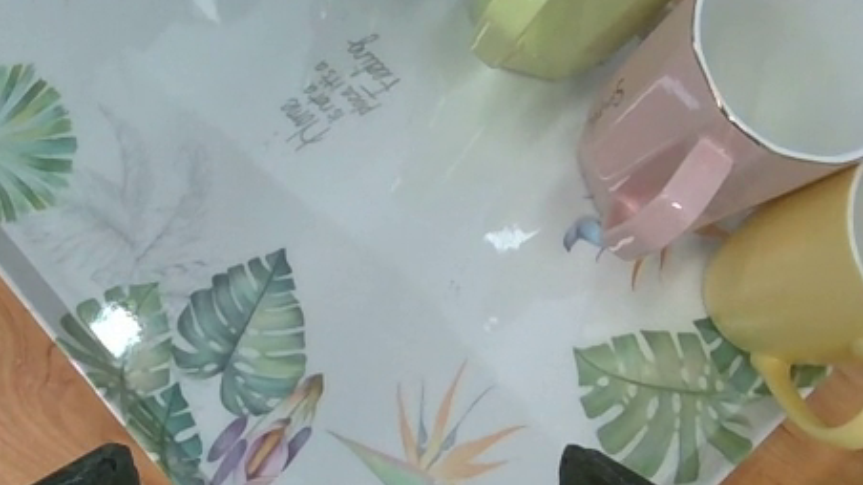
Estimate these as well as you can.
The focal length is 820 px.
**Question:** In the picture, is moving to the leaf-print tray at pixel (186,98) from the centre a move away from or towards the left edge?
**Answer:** towards

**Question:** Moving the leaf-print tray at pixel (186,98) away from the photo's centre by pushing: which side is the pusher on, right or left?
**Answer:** right

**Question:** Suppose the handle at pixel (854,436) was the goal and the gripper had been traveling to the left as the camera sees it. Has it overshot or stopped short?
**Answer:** overshot

